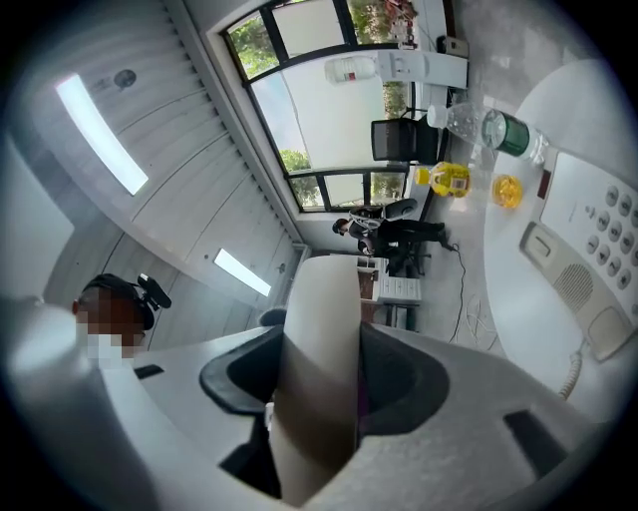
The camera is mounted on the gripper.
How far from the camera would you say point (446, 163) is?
20 centimeters
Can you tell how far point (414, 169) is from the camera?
179 centimeters
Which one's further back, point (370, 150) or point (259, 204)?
point (259, 204)
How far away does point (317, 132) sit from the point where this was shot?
196 centimeters
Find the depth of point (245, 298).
218 centimeters
